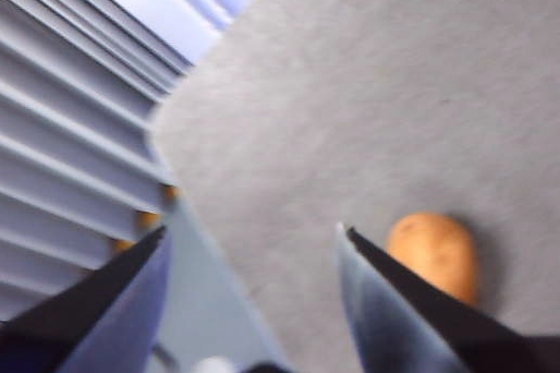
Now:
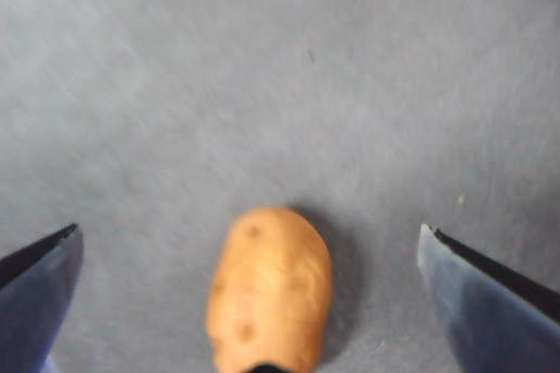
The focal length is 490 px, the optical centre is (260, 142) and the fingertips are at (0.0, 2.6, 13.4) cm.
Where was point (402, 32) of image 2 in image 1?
[518, 68]
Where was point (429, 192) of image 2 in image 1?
[556, 190]
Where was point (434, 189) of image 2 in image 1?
[559, 187]
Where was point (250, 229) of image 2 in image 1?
[403, 227]
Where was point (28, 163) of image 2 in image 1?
[249, 209]
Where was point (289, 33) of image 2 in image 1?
[425, 86]
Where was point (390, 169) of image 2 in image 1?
[520, 176]
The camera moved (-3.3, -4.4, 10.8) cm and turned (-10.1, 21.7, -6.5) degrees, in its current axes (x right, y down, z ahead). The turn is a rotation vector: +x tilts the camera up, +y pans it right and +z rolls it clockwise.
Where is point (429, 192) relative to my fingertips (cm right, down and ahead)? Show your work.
Match in image 1: (556, 190)
Lens distortion: small
With the camera's turn undone = (556, 190) rotated by (10.1, -21.7, 6.5) degrees = (339, 121)
Disparity in x = 339 - 429 = -90 px
Pixels from centre = 339 - 260 = 79 px
Depth = (focal length · move right - pixels from centre · move ahead) / disparity = (490 · (-3.3) - 79 · 10.8) / (-90) = (-1617 - 853.2) / (-90) = -2470.2 / (-90) = 27.4 cm
Right of the camera = (x - centre x) · depth / focal length = (429 - 260) · 27.4 / 490 = 9.5 cm
Down from the camera = (y - centre y) · depth / focal length = (192 - 142) · 27.4 / 490 = 2.8 cm
From the fingertips = (right, down, depth) - fingertips = (9.5, 2.8, 27.4) - (0.0, 2.6, 13.4) = (9.5, 0.2, 14.0) cm
Would the fingertips close on that exact spot? no
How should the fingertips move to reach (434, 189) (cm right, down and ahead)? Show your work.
Match in image 1: (559, 187)
Lens distortion: small
With the camera's turn undone = (559, 187) rotated by (10.1, -21.7, 6.5) degrees = (342, 119)
Disparity in x = 342 - 434 = -92 px
Pixels from centre = 342 - 260 = 82 px
Depth = (focal length · move right - pixels from centre · move ahead) / disparity = (490 · (-3.3) - 82 · 10.8) / (-92) = (-1617 - 885.6) / (-92) = -2502.6 / (-92) = 27.2 cm
Right of the camera = (x - centre x) · depth / focal length = (434 - 260) · 27.2 / 490 = 9.7 cm
Down from the camera = (y - centre y) · depth / focal length = (189 - 142) · 27.2 / 490 = 2.6 cm
From the fingertips = (right, down, depth) - fingertips = (9.7, 2.6, 27.2) - (0.0, 2.6, 13.4) = (9.7, 0.0, 13.8) cm
Would the fingertips close on that exact spot? no
